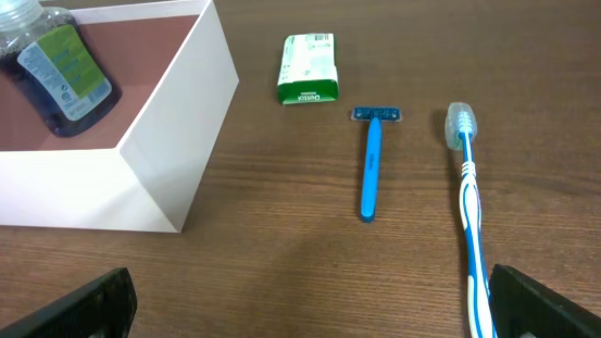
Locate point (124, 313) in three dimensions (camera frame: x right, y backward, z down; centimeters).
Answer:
(-4.5, -9.1, 3.7)

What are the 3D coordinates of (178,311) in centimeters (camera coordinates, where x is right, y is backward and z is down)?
(-7.8, -22.9, 9.1)

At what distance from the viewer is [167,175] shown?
24.5 cm

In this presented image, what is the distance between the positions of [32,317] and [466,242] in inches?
8.64

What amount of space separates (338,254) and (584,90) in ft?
0.877

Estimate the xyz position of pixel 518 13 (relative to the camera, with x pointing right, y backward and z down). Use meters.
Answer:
(0.255, -0.400, -0.181)

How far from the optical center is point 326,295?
0.222 m

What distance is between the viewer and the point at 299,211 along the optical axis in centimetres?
26.5

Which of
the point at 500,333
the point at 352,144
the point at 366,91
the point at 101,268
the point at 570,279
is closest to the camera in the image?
the point at 500,333

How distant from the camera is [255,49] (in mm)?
425

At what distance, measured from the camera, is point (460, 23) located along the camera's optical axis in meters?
0.401

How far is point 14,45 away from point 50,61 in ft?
0.086

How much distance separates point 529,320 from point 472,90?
29.5cm

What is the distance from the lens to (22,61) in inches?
11.60

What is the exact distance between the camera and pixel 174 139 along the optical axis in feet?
0.826

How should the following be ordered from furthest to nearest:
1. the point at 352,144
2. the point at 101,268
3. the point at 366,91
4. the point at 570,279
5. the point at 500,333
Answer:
the point at 366,91 > the point at 352,144 > the point at 101,268 > the point at 570,279 > the point at 500,333

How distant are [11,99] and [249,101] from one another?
22.1 cm

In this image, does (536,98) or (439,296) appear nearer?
(439,296)

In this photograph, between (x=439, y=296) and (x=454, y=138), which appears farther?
(x=454, y=138)

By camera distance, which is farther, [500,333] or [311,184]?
[311,184]

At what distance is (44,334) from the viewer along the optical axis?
0.212 ft

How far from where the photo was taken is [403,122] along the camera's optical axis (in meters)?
0.310

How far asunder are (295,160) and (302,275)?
0.333 feet
